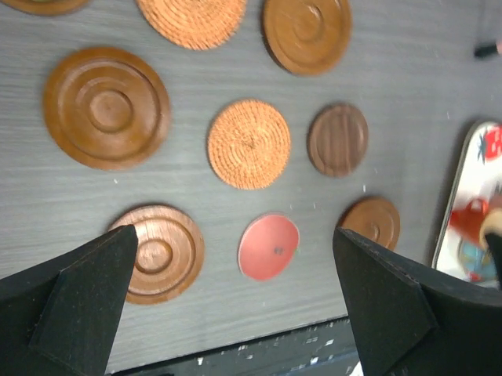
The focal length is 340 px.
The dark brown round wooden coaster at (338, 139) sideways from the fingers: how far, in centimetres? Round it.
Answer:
right: 12 centimetres
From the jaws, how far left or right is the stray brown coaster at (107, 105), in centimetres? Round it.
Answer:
left: 12 centimetres
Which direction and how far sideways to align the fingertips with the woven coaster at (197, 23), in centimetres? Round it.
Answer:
left: 4 centimetres
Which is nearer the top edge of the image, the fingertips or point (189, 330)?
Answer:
the fingertips
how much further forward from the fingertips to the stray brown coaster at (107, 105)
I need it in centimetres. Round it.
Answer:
17 centimetres
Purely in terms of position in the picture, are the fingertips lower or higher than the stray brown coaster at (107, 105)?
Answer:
lower
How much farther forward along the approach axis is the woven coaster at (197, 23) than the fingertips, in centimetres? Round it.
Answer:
25 centimetres
